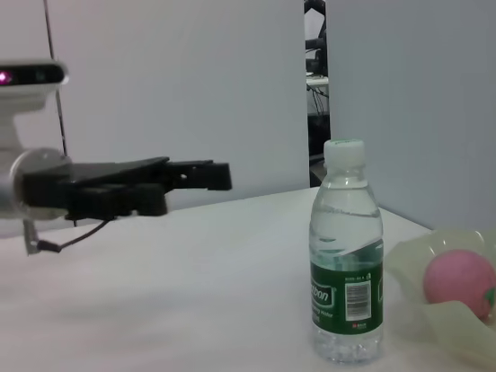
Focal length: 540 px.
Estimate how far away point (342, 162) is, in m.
0.406
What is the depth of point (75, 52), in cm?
77.4
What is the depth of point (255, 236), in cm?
72.9
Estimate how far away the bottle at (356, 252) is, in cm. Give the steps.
True span ≈ 5.7 cm
Endpoints: (309, 252), (383, 252)
Span in the image = 383 - 309 = 74 px
Depth = focal length × true span / span in the image = 540 × 5.7 / 74 = 41.6 cm
